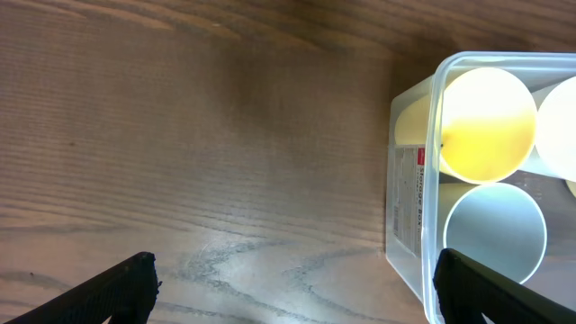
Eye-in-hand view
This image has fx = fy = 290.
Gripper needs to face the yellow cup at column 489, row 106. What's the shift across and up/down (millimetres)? 151 millimetres to the right; 14 millimetres up
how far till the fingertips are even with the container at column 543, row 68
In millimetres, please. about 135 millimetres
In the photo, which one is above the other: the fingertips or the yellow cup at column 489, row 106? the yellow cup at column 489, row 106
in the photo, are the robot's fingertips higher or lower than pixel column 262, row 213 lower
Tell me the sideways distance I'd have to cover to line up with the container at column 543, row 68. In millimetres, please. 172 millimetres to the right
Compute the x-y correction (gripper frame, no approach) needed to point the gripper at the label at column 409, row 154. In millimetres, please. 93 millimetres to the right; 22 millimetres down
